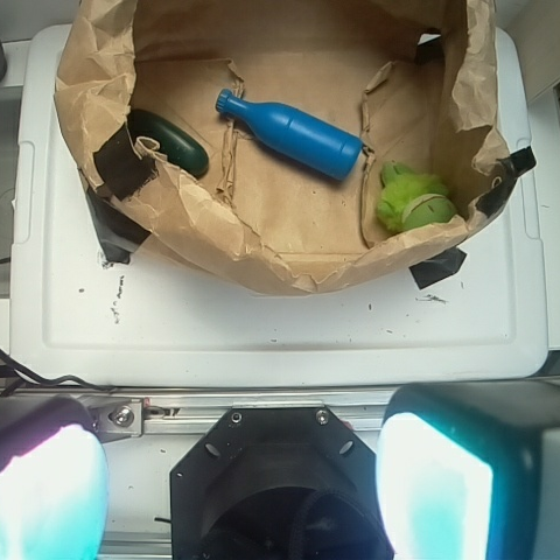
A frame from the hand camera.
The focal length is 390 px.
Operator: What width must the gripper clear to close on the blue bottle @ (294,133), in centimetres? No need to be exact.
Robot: 3cm
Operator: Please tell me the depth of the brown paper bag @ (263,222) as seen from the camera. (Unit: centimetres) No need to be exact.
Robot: 30cm
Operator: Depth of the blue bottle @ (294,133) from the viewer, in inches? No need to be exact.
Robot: 11in
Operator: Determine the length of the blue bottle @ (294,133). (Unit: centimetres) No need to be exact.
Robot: 11cm
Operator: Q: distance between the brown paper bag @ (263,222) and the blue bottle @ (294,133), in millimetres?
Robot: 68mm
